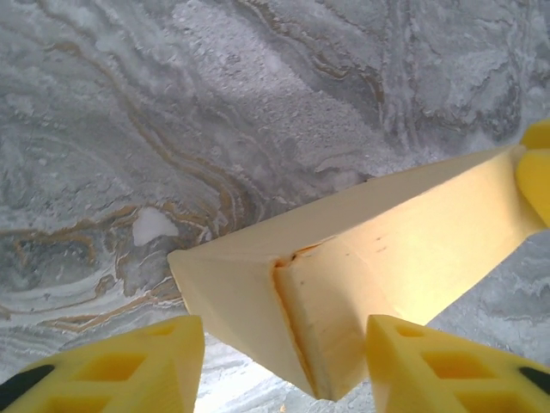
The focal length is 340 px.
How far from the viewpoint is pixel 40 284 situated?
14.0cm

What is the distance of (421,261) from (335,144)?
5.39 inches

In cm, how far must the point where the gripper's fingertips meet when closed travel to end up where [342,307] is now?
1.8

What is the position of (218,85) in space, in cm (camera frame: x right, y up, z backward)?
(-3.5, 7.0, -19.4)

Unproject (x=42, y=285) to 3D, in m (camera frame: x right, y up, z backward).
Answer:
(-0.100, -0.033, -0.141)

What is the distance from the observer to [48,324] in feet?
0.46

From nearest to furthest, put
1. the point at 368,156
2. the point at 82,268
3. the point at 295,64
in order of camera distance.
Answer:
the point at 82,268 → the point at 295,64 → the point at 368,156

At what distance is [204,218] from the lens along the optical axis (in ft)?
0.59

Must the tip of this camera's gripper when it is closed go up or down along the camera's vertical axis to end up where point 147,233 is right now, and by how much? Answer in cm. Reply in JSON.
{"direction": "up", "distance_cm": 2.2}

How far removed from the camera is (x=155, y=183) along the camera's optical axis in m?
0.17

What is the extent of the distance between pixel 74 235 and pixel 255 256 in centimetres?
9.9

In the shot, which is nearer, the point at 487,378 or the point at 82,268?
the point at 487,378

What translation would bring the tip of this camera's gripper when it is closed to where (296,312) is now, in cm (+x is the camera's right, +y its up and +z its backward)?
(0.3, 0.8, 0.6)

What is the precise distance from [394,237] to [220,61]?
148 mm

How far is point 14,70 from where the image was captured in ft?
0.47

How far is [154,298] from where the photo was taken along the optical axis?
164 mm

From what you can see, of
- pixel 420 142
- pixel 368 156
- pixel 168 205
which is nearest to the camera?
pixel 168 205

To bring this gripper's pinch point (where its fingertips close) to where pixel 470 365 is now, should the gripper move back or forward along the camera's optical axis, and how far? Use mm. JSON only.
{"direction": "back", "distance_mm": 25}

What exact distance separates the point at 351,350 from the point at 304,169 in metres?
0.14

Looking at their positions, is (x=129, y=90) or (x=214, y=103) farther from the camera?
(x=214, y=103)

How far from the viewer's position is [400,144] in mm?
274

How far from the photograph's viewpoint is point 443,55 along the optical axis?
323mm

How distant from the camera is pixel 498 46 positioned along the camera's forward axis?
0.39 meters

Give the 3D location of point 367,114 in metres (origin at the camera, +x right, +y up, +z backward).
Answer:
(0.067, 0.070, -0.257)

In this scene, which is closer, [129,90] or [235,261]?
[235,261]

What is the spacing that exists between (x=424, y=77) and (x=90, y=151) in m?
0.28

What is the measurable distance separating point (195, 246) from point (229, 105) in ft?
0.27
